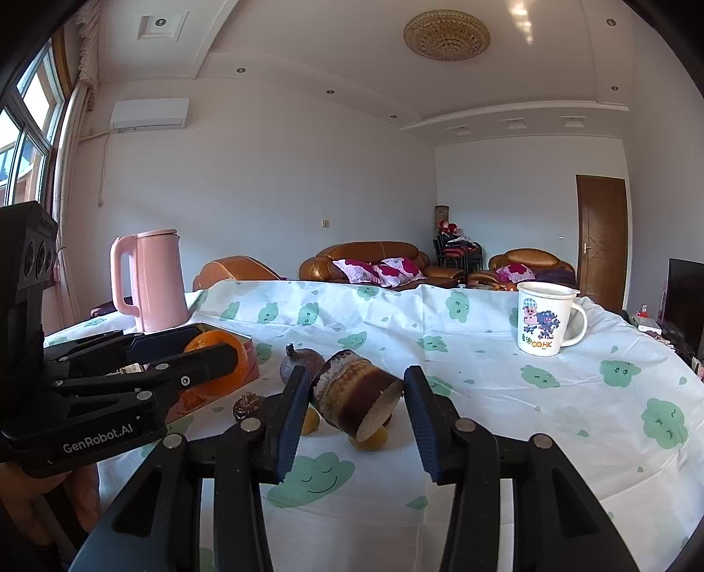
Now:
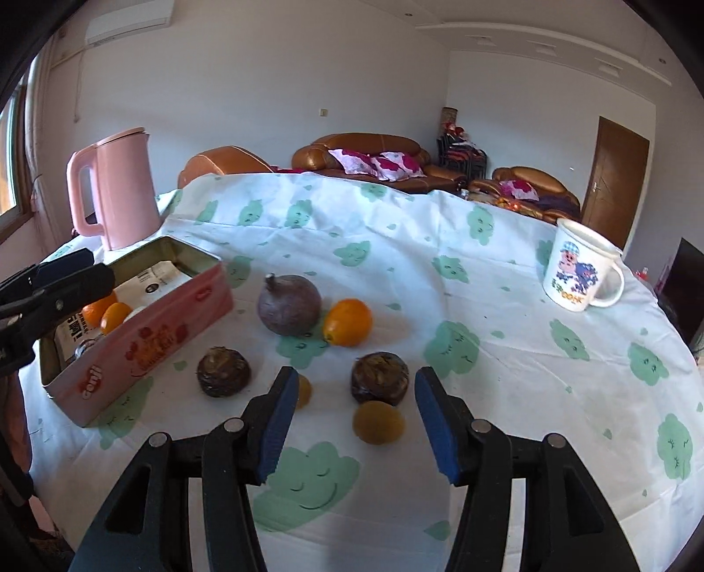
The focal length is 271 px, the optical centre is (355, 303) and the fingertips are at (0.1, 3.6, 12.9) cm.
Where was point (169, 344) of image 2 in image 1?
[209, 394]
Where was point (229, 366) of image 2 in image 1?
[259, 403]
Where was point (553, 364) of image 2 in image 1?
[522, 394]
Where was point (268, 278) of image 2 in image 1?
[288, 346]
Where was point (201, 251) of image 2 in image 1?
[232, 333]
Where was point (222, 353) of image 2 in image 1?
[253, 396]
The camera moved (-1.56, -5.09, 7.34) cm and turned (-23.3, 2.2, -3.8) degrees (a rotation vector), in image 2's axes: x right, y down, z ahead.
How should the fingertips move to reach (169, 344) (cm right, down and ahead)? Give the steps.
In image 1: (209, 394)
Lens distortion: too large to triangulate
Estimated depth: about 18.1 cm
Right of the camera: about -15.2 cm
Down from the camera: about 3.4 cm
From the fingertips = (right, down, depth) - fingertips = (-15.2, 3.4, 18.1) - (0.1, 3.6, 12.9) = (-15.3, -0.2, 5.2) cm
If I closed now, would that point be between the fingertips? no
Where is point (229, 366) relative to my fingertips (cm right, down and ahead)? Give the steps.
In image 1: (259, 403)
Lens distortion: significant, but it mostly cancels in the depth
Without the rotation = (259, 403) rotated by (23.3, -2.2, 3.8) degrees = (250, 283)
Shift in y = 283 - 366 = -83 px
Pixels from centre = 283 - 303 = -20 px
Depth = (focal length * move down - pixels from centre * move ahead) / shift = (271 * (-5.09) - (-20) * 7.34) / (-83) = (-1379.39 - (-146.8)) / (-83) = -1232.59 / (-83) = 14.9 cm
Right of the camera: about -7.8 cm
Down from the camera: about 3.8 cm
From the fingertips = (right, down, depth) - fingertips = (-7.8, 3.8, 14.9) - (0.1, 3.6, 12.9) = (-7.9, 0.2, 2.0) cm
If I closed now, would that point be between the fingertips? no
